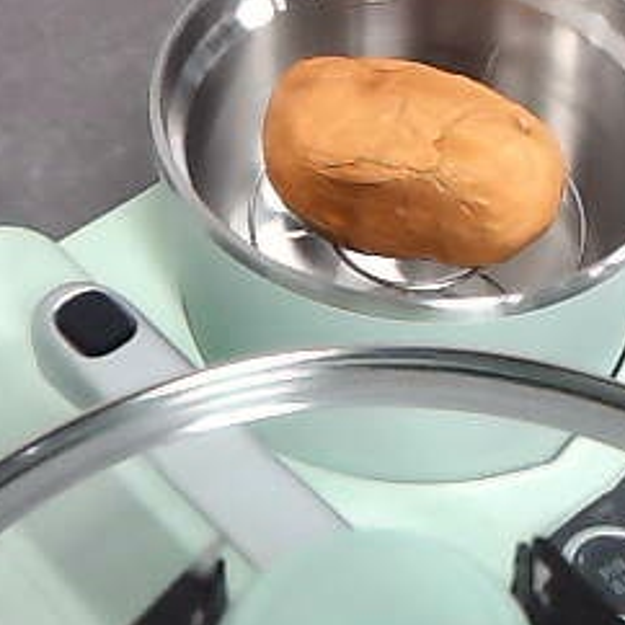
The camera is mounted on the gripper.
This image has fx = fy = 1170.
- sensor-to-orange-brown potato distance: 32.7 cm
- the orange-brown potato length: 8.9 cm
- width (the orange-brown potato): 5.6 cm
